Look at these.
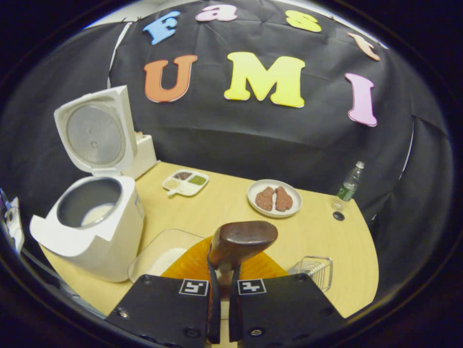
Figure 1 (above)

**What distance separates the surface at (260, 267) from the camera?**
About 8.7cm

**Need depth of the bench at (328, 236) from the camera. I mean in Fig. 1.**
About 37.6cm

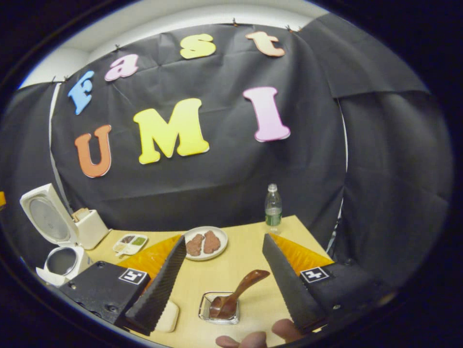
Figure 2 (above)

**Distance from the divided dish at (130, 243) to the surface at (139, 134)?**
About 59.8cm

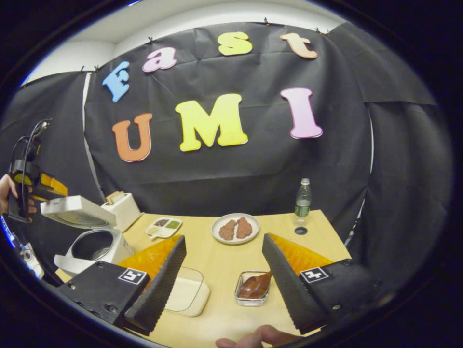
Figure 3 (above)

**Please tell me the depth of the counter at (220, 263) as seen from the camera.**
About 43.2cm

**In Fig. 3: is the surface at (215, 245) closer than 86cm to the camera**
Yes

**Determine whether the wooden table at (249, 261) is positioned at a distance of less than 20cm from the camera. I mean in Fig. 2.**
No

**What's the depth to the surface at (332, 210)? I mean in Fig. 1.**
About 48.9cm

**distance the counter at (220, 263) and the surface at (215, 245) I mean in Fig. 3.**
About 10.4cm

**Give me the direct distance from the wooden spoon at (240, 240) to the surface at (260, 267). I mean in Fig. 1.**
About 4.5cm

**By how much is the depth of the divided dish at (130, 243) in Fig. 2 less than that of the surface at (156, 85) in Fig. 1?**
8.1cm

